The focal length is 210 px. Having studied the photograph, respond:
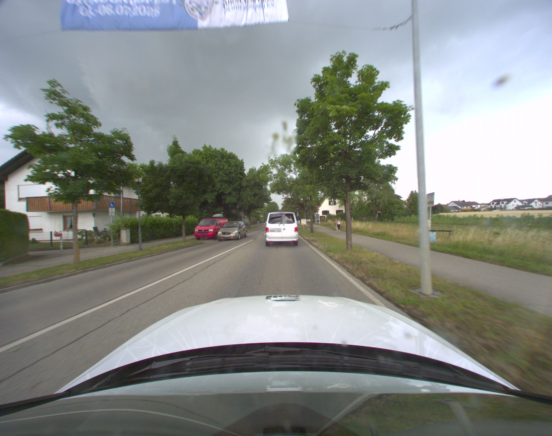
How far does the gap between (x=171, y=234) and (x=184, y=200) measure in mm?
8302

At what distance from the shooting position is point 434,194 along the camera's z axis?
10473 millimetres

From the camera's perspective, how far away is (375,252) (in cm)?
873

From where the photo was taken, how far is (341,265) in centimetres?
672

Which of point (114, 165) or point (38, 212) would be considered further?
point (38, 212)

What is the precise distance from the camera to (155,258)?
32.0ft

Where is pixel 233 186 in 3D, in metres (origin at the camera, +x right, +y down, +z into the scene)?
(-7.37, -4.70, 32.61)

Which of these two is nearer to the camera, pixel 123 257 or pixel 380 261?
pixel 380 261

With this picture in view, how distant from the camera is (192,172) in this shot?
1276cm

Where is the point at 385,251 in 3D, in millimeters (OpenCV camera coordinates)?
(4813, 1547, 9369)

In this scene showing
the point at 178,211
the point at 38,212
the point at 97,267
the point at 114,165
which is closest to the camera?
the point at 97,267

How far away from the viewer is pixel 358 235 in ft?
60.7

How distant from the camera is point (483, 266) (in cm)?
630

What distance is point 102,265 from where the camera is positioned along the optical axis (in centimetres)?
795

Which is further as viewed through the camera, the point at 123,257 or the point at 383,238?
the point at 383,238

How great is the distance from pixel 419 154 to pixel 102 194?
38.6ft

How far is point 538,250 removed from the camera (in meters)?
6.34

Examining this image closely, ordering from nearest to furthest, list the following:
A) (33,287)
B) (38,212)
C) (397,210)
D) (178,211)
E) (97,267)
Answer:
1. (33,287)
2. (97,267)
3. (178,211)
4. (38,212)
5. (397,210)

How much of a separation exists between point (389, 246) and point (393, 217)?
43410 millimetres

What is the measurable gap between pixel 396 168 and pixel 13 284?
5642cm

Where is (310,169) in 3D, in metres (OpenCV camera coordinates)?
(1.55, -2.33, 10.44)

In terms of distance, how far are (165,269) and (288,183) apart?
13671 millimetres

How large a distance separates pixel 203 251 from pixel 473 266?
11015mm
